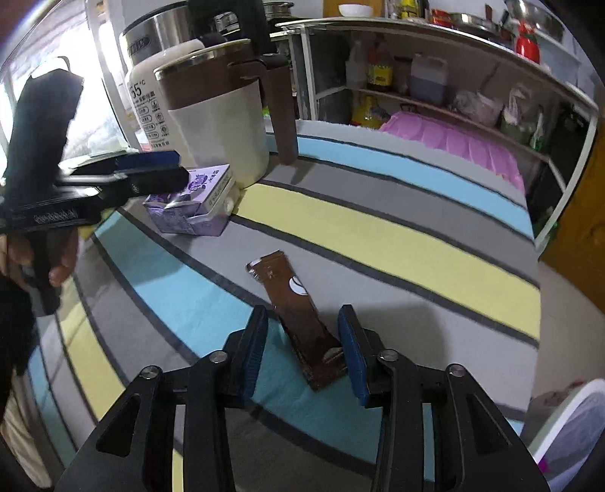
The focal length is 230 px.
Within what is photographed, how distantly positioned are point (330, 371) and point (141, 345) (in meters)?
0.126

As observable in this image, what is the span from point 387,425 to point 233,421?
0.275 ft

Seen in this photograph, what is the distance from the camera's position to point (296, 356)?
115 mm

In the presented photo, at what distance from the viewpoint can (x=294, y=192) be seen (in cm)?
19.8

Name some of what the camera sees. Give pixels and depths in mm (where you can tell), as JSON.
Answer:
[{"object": "white trash bin", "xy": [567, 428]}, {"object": "brown snack wrapper", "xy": [299, 318], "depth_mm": 123}]

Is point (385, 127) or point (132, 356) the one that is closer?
point (132, 356)

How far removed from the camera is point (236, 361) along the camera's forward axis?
79mm

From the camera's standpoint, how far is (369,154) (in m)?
0.226

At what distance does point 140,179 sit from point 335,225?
0.139m

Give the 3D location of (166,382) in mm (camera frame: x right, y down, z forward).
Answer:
(-51, 48, 67)

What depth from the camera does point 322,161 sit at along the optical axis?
0.739 ft

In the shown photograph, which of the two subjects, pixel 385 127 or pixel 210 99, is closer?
pixel 210 99

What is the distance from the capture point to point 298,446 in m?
0.084

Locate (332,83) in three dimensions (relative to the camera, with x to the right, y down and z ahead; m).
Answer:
(0.142, -0.752, 0.813)

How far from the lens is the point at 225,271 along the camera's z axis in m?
0.155

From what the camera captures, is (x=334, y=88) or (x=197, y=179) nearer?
(x=197, y=179)

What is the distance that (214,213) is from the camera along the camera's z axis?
0.165 meters

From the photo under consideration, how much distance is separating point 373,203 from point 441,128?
831 millimetres
